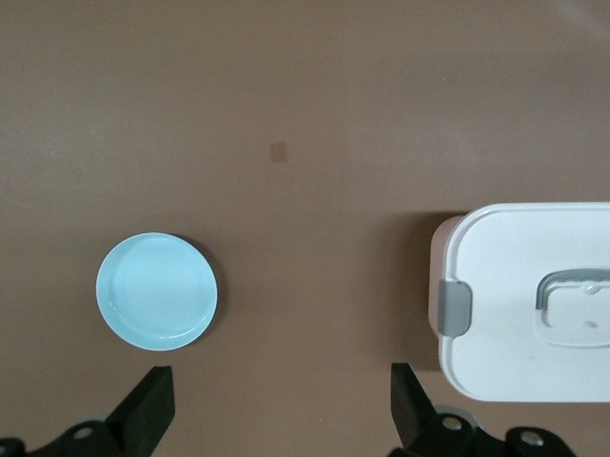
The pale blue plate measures 18.4 centimeters across.
